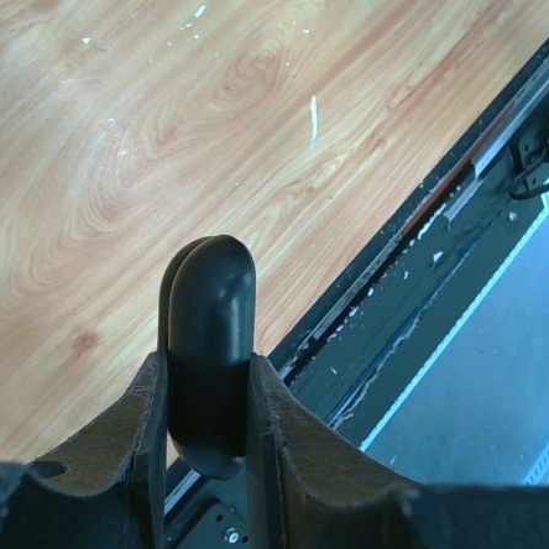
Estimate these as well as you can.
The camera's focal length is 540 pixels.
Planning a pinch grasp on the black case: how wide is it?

2.2cm

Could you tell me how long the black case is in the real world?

6.2cm

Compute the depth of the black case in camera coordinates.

13.2cm

